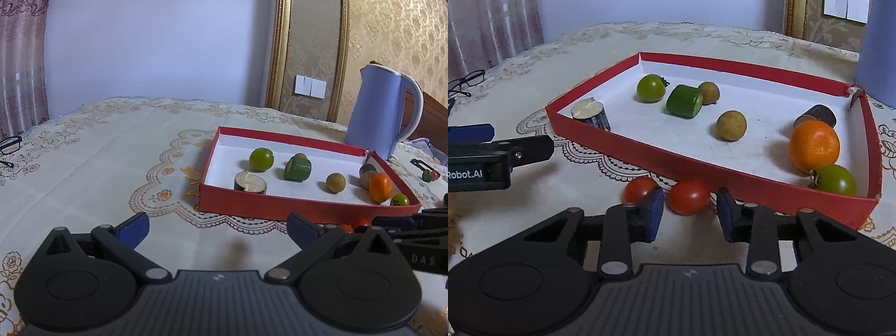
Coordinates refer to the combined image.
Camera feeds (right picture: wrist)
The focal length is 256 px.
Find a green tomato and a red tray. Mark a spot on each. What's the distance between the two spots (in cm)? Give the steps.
Green tomato: pixel (651, 88), depth ≈ 29.1 cm
Red tray: pixel (611, 140), depth ≈ 20.6 cm
Offset across the image ≈ 6.1 cm
Depth offset = 29.1 − 20.6 = 8.5 cm
Straight-line distance = √(offset across the image² + depth offset²) = √(6.1² + 8.5²) = 10.5 cm
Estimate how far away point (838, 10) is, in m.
0.69
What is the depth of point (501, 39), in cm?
95.7
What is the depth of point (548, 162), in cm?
22.3
